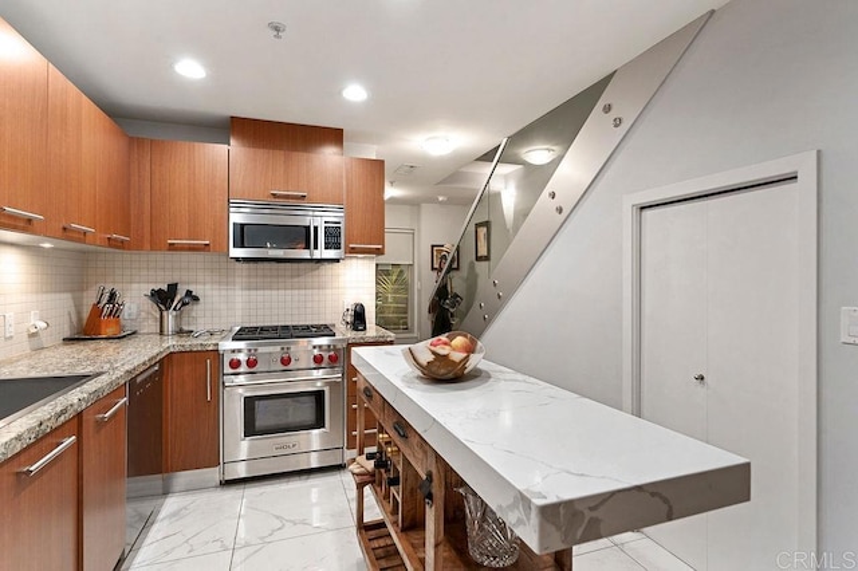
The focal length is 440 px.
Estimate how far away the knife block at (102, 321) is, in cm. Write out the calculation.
Opposite edges: (82, 329), (122, 329)
Physical size ≈ 26.6 cm
Size in the image = 122 − 82 = 40 px
Distance = focal length × physical size / size in the image = 440 × 26.6 / 40 = 292.6 cm
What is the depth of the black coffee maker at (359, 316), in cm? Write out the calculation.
Opposite edges: (358, 302), (358, 331)
Physical size ≈ 23.7 cm
Size in the image = 331 − 302 = 29 px
Distance = focal length × physical size / size in the image = 440 × 23.7 / 29 = 359.6 cm
